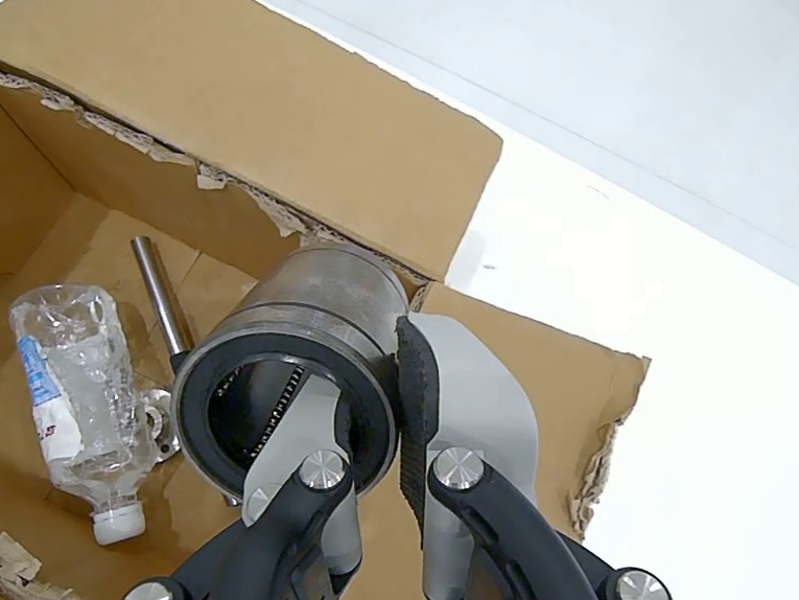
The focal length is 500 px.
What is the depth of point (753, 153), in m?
1.36
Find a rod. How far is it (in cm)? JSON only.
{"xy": [156, 287], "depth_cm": 39.2}
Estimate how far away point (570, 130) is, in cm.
127.3
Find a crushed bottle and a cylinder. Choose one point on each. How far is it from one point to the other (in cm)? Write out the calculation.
Crushed bottle: at (71, 382), depth ≈ 33.4 cm
Cylinder: at (315, 321), depth ≈ 11.4 cm
Difference across the image ≈ 20.9 cm
Depth difference = 33.4 - 11.4 = 22.0 cm
Straight-line distance = √(difference across the image² + depth difference²) = √(20.9² + 22.0²) = 30.3 cm
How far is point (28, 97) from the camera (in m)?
0.28
